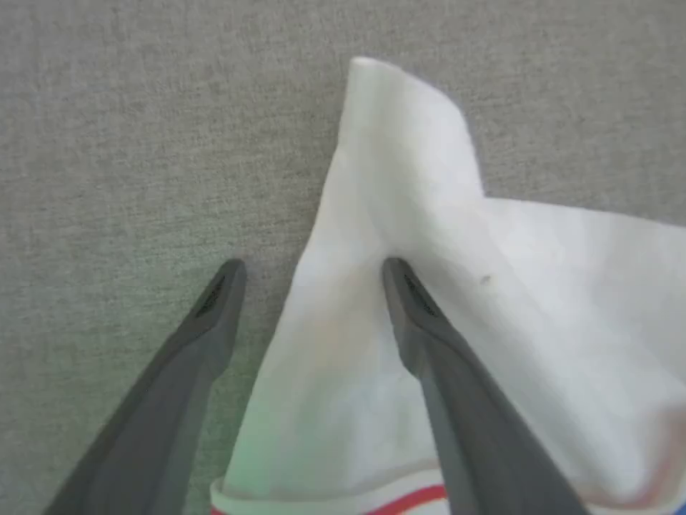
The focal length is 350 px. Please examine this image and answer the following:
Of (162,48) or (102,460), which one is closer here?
(102,460)

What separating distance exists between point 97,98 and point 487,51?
110 mm

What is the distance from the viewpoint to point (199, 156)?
3.56 inches

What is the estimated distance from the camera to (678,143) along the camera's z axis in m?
0.11

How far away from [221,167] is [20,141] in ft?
0.19

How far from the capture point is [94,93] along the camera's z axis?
8.7 centimetres

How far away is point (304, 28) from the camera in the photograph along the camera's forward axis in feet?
0.30

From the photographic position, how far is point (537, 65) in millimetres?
102

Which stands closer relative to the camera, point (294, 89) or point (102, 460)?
point (102, 460)

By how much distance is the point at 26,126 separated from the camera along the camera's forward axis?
0.09 meters

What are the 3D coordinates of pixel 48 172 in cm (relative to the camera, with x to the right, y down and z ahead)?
(-8.2, -2.4, 8.6)

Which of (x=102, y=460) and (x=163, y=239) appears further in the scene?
(x=163, y=239)

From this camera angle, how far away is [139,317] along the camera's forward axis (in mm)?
91

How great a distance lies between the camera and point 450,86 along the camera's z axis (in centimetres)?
9.9

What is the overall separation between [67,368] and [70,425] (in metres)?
0.02

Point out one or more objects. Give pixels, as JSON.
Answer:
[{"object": "crumpled sleeve", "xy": [418, 214]}]

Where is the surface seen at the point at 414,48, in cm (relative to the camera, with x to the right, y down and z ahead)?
(2.0, -5.8, 9.6)

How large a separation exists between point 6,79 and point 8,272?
5.6 cm
